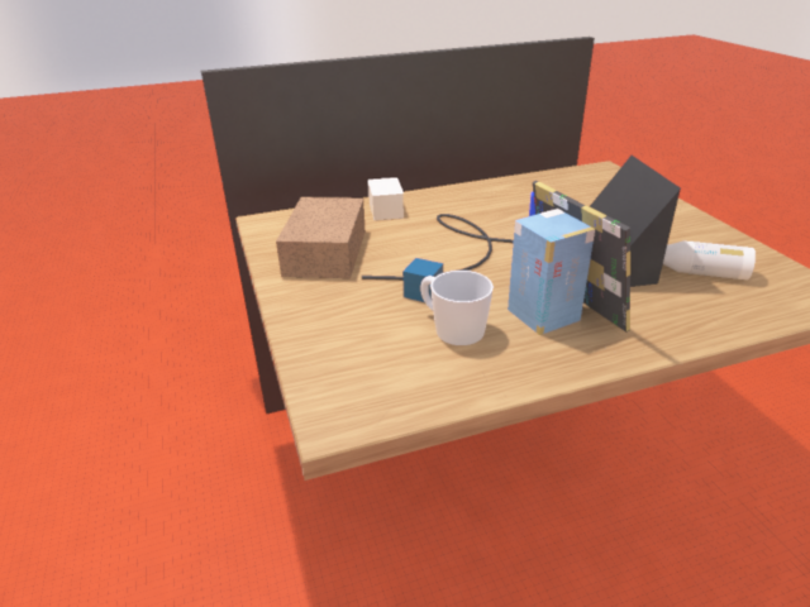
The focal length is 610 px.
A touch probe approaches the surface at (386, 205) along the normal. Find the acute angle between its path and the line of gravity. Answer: around 90 degrees
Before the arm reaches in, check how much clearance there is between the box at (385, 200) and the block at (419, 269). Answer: around 23.3 cm
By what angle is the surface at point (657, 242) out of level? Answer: around 90 degrees
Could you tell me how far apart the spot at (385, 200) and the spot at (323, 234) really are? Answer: around 20.6 cm
